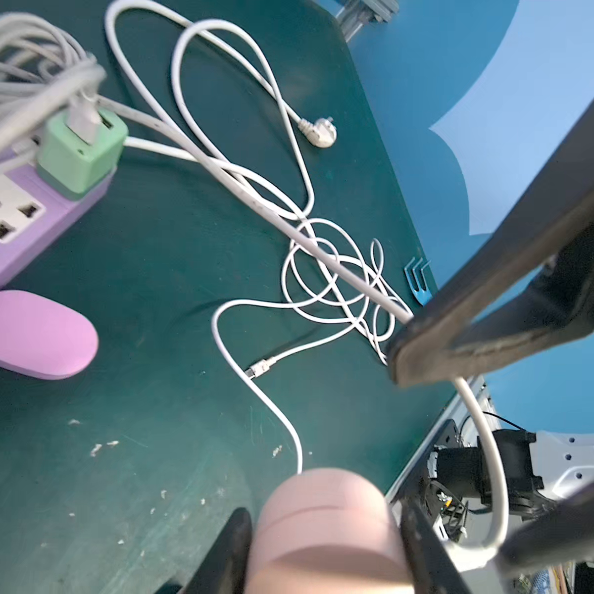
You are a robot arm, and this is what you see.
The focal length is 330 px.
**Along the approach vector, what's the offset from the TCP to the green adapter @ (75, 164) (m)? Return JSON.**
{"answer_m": 0.143}

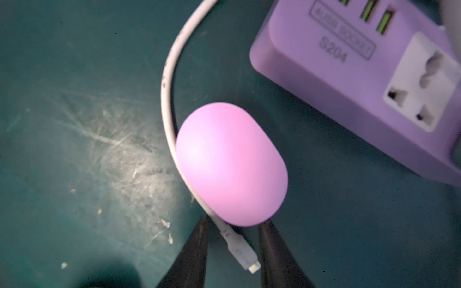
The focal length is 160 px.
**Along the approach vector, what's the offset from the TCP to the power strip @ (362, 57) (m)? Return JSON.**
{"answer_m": 0.020}

